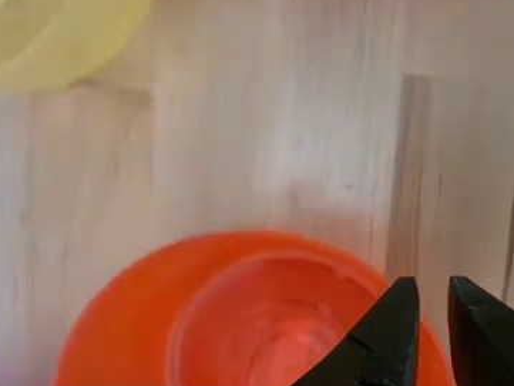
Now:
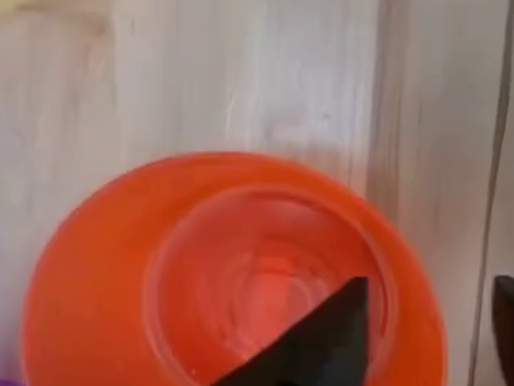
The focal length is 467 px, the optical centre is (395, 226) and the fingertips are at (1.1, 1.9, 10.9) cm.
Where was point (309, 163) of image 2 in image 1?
[331, 231]
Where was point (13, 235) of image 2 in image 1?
[48, 298]
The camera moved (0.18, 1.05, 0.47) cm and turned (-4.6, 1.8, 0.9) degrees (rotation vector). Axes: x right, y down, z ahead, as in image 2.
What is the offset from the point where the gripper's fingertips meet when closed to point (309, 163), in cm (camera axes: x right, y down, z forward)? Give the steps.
Same point in image 1: (331, 231)
Lens distortion: small
With the camera's turn undone = (331, 231) rotated by (4.6, -1.8, -0.9) degrees = (316, 195)
Disparity in y = 195 - 163 = 32 px
Pixels from centre = 195 - 226 = -31 px
Depth = (focal length · move down - pixels from centre · move ahead) / disparity = (467 · 1.05 - (-31) · 0.47) / 32 = (490.35 - (-14.57)) / 32 = 504.92 / 32 = 15.8 cm
Right of the camera = (x - centre x) · depth / focal length = (309 - 395) · 15.8 / 467 = -2.9 cm
Down from the camera = (y - centre y) · depth / focal length = (163 - 226) · 15.8 / 467 = -2.1 cm
Offset = (right, down, depth) - fingertips = (-2.9, -2.1, 15.8) - (1.1, 1.9, 10.9) = (-4.0, -4.0, 4.9) cm
Between the fingers? no
